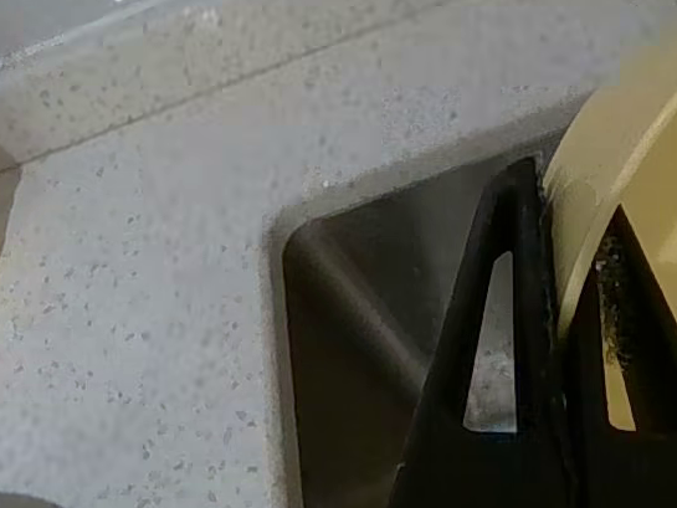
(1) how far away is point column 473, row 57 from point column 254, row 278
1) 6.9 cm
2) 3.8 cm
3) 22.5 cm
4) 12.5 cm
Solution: 4
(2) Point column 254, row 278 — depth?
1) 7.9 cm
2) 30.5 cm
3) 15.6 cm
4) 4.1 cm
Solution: 2
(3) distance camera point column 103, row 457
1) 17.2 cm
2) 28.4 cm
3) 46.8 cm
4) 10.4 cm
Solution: 2
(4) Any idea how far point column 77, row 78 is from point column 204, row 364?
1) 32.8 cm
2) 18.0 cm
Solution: 2
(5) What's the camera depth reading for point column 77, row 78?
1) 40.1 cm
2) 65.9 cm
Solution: 1
